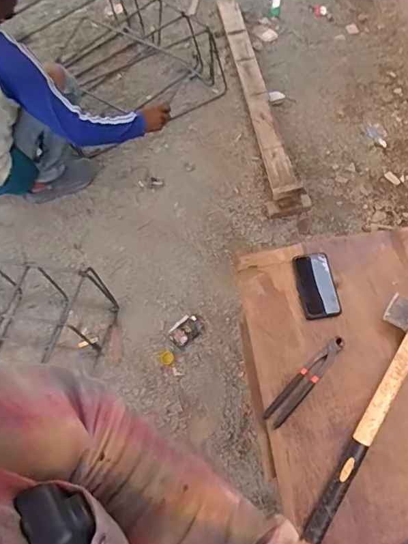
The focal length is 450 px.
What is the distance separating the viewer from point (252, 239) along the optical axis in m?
1.616

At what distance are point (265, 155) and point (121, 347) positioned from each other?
2.781 ft

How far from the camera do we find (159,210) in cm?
169.2

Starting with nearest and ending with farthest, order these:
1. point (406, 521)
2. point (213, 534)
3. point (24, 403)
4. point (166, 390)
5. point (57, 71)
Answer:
point (24, 403) < point (213, 534) < point (406, 521) < point (166, 390) < point (57, 71)

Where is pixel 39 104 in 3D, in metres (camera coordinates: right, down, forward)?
(-0.429, -0.447, 1.400)

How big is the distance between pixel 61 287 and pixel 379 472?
1.151 meters

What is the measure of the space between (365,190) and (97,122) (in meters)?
0.915

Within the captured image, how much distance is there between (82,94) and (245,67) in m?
0.645

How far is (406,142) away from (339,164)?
0.924ft

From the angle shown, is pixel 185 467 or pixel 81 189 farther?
pixel 81 189

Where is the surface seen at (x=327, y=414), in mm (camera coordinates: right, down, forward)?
(235, 270, 803)

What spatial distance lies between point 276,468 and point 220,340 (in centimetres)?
67.2

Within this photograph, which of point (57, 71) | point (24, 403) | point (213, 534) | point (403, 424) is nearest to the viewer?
point (24, 403)

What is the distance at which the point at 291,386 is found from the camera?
2.749 ft

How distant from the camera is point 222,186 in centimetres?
171.7

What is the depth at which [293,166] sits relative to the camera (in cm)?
170.8

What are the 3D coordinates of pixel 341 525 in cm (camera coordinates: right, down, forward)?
(23.2, 42.9, 70.1)

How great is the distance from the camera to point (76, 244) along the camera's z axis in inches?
65.43

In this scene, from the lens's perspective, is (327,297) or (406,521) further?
(327,297)

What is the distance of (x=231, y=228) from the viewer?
163.7 cm

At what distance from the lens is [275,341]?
0.896 metres

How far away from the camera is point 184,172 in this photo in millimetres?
1768
